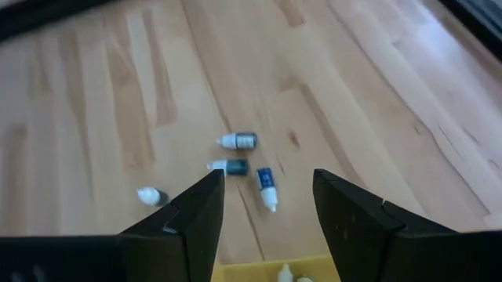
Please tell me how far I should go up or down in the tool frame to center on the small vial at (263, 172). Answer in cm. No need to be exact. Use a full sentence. The gripper's vertical error to the small vial at (263, 172), expressed in its own frame, is 8 centimetres down.
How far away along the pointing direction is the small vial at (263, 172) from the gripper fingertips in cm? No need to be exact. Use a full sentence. Along the gripper's pointing direction, the small vial at (263, 172) lies ahead of the fingertips by 16 centimetres.
